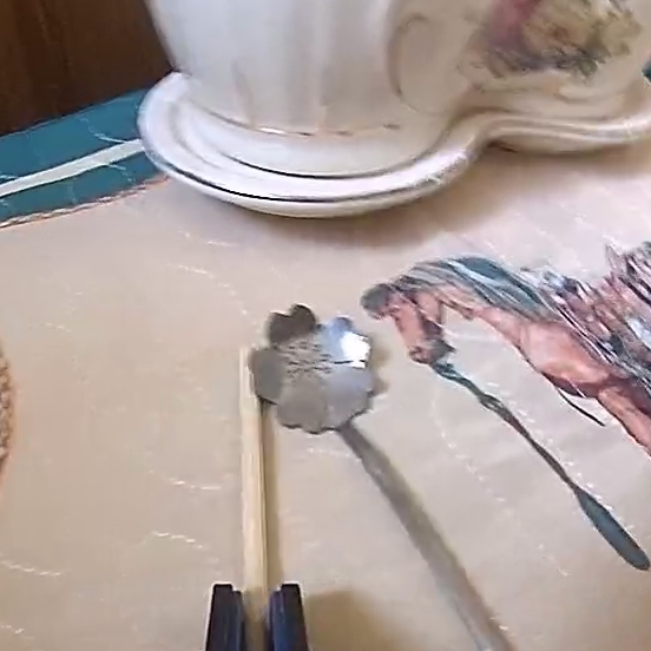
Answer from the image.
The quilted cloth at (47,487), when compared with the metal spoon at (319,368) in the photo, sits on the left.
The metal spoon at (319,368) is the target; the vertical direction the single wooden chopstick at (255,474) needs to travel in the image is up.
Since the quilted cloth at (47,487) won't move, the single wooden chopstick at (255,474) must go to the left in the image to meet it.
In this shot, the vertical image direction of the quilted cloth at (47,487) with respect to the metal spoon at (319,368) is down.
